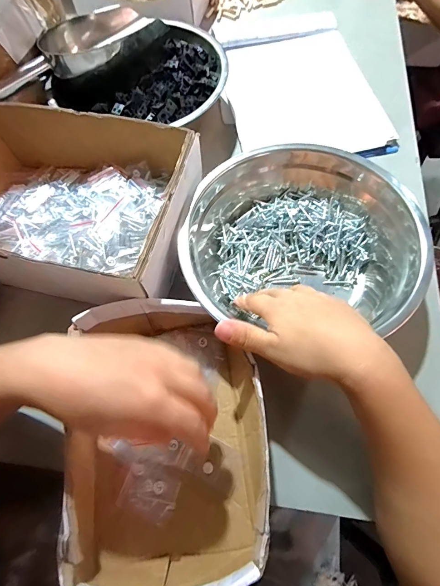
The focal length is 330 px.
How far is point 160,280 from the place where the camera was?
0.345 m

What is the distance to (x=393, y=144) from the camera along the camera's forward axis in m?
0.473

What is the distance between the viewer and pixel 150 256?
30.0 centimetres

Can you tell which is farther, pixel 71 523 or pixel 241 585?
pixel 71 523

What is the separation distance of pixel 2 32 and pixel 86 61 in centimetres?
9.5

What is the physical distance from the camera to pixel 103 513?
29.5cm

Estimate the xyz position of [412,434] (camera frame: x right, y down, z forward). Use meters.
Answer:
(0.133, 0.098, 0.226)

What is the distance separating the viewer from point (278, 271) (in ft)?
1.316

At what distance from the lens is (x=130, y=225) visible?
1.182ft

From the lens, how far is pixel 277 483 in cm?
30.9

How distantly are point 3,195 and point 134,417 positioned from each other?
0.389m

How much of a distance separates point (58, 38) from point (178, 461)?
56.1cm

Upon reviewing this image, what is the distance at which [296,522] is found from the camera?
0.458m

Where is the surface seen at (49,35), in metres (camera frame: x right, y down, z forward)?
(-0.232, -0.350, 0.450)

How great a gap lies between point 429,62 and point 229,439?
91.0 centimetres

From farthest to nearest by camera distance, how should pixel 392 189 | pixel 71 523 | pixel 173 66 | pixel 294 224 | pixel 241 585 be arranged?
1. pixel 173 66
2. pixel 294 224
3. pixel 392 189
4. pixel 71 523
5. pixel 241 585

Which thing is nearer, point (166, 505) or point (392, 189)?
point (166, 505)

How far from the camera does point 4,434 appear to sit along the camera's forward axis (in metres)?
0.307

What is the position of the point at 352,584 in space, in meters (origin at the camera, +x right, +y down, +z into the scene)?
(0.180, 0.397, 0.437)

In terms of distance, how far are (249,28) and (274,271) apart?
50.4 cm

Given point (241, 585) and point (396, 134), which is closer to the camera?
point (241, 585)

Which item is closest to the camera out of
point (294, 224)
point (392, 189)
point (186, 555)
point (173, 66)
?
point (186, 555)

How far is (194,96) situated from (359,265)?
0.306 metres
